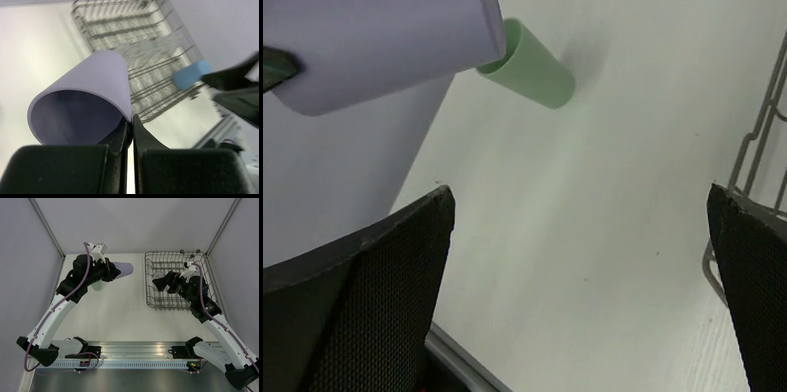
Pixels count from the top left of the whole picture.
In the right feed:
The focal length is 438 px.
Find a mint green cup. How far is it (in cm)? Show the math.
Location: (532, 68)
Endpoints: (518, 93), (544, 46)
Apparent size = sqrt((544 - 518)^2 + (93 - 46)^2) = 54 px
True size: about 7.1 cm
Depth = focal length * true size / apparent size = 438 * 7.1 / 54 = 57.6 cm
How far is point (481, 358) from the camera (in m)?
0.540
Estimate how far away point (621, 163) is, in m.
0.532
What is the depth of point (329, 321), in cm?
7.7
